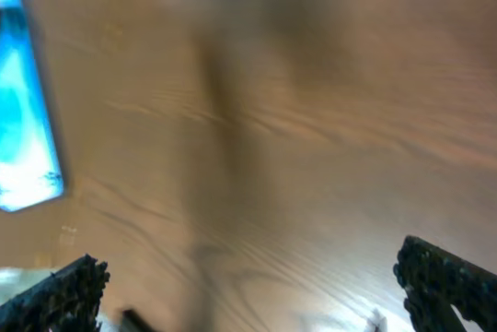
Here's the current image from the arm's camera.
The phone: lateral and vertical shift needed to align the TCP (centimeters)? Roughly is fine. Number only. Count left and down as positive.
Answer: 15, -3
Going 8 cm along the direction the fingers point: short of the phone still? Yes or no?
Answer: yes
